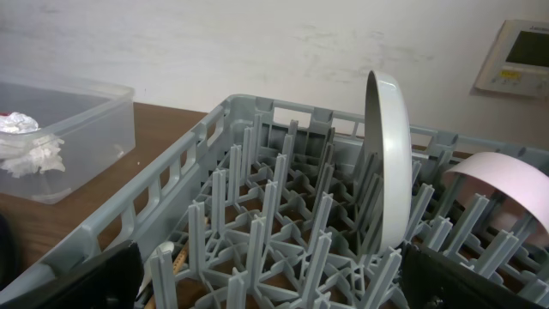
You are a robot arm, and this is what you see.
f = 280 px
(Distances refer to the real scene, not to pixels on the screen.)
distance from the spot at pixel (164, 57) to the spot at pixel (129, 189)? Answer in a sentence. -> I get 0.437 m.
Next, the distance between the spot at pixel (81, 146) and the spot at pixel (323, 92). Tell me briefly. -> About 0.435 m, straight-line.
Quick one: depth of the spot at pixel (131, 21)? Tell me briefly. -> About 0.549 m.
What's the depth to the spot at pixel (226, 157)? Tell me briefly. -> Roughly 0.406 m.
